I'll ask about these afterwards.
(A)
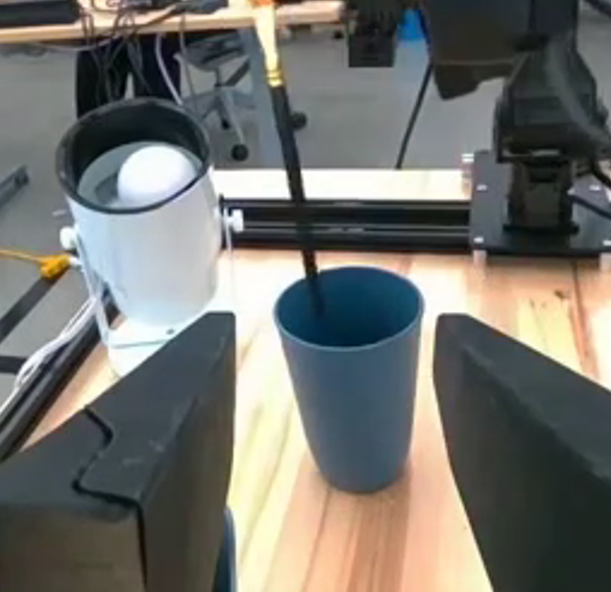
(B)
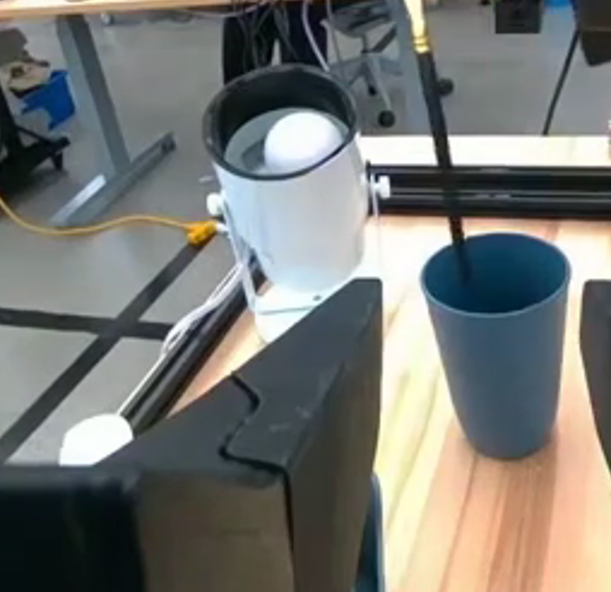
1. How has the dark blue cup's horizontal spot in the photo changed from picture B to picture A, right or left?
left
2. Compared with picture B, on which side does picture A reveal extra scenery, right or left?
right
